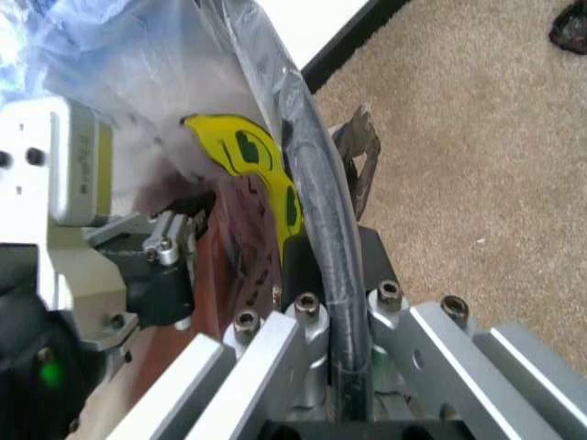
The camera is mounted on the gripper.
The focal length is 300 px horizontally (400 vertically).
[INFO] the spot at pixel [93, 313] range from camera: 11.6 cm
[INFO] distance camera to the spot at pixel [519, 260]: 35.5 cm
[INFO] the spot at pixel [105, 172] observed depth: 13.1 cm
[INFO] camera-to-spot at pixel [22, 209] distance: 11.3 cm
